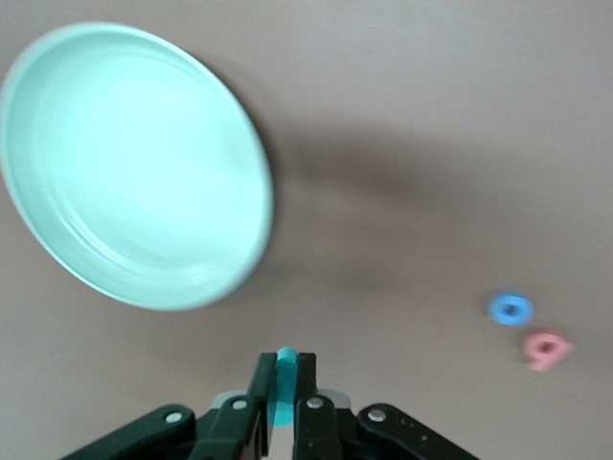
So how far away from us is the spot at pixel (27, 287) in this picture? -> It's 34.3cm away.
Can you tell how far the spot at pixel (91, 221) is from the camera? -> Roughly 29.6cm from the viewpoint.
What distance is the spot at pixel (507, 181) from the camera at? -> About 23.8cm.
